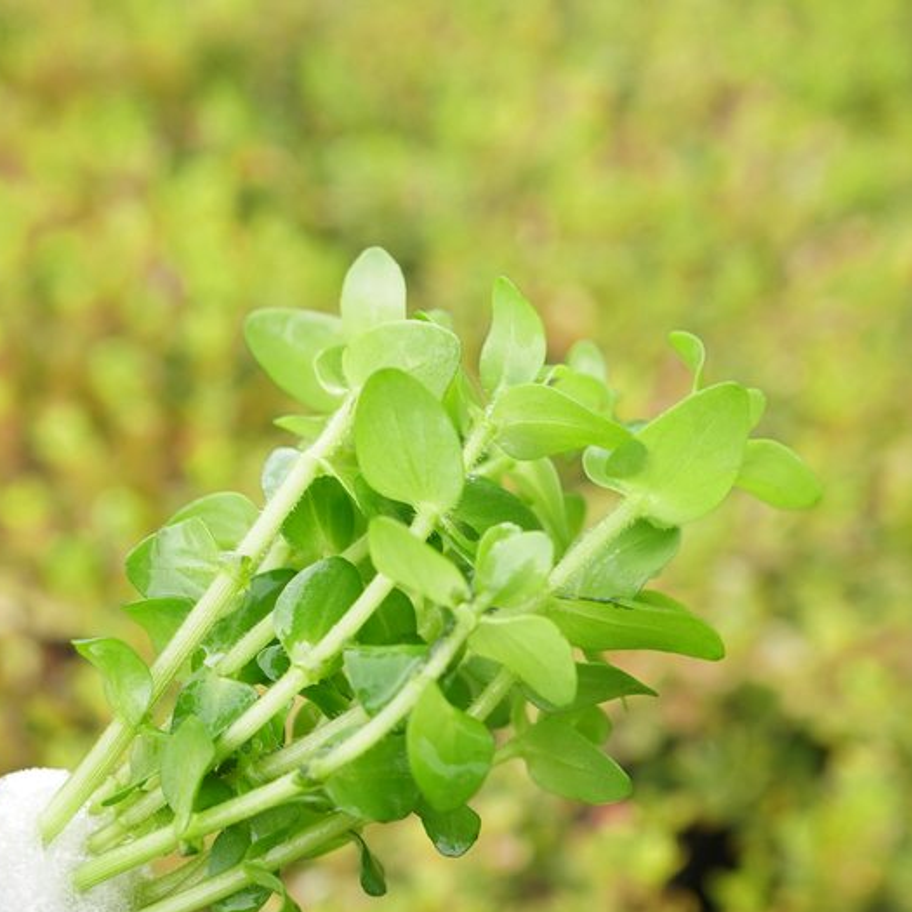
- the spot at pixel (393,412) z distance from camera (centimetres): 13.6
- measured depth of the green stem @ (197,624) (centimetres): 15.7
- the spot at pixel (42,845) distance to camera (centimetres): 16.8
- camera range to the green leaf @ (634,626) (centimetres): 14.6
